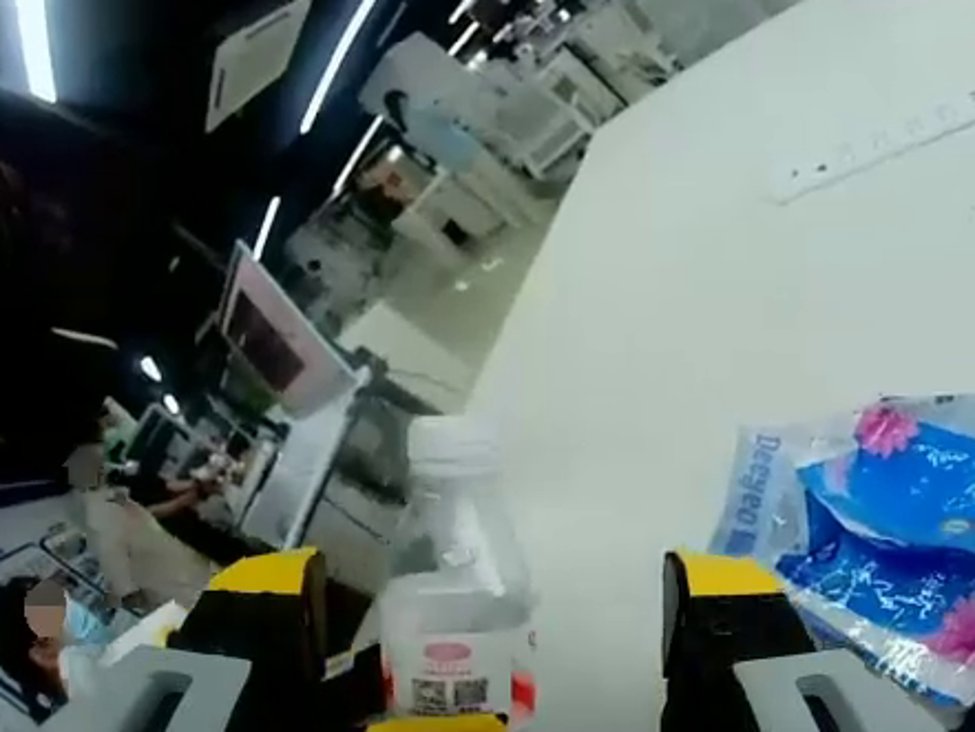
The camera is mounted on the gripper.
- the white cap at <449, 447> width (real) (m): 0.020
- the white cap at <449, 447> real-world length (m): 0.029
